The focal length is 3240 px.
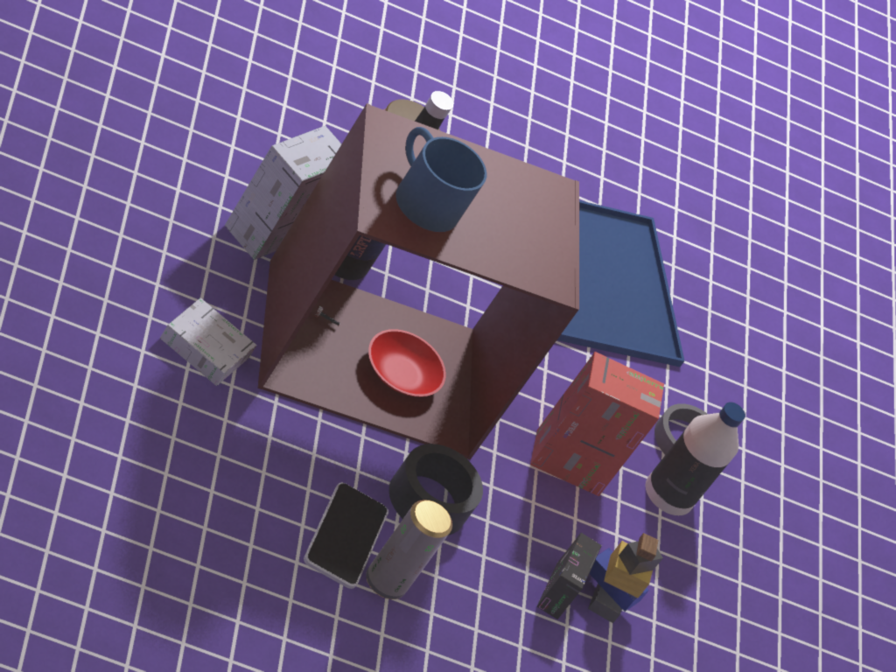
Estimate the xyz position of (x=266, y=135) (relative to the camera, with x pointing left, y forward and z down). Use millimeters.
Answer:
(238, 4236, -263)

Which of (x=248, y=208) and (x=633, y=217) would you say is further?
(x=633, y=217)

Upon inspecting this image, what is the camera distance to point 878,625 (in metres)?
4.149

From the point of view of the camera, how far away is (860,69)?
16.173 ft

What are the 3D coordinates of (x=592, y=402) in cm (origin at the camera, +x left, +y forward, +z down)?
(-17.8, 396.6, 8.2)

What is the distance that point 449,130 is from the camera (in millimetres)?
4406

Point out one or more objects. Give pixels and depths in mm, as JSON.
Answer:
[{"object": "bottle", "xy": [696, 460], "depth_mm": 4042}, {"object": "can", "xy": [409, 549], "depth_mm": 3737}]

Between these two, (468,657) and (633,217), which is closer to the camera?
(468,657)

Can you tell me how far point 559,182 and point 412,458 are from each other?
1.261 ft

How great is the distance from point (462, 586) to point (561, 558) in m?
0.148

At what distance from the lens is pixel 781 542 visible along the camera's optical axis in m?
4.169

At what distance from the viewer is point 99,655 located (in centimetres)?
356.2

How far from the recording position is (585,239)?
4381 millimetres

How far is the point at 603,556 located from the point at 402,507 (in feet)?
0.843

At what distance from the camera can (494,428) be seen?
4.070 m

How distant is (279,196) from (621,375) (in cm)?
47.8

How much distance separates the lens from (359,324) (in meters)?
4.076

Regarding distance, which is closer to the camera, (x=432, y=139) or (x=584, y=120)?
(x=432, y=139)
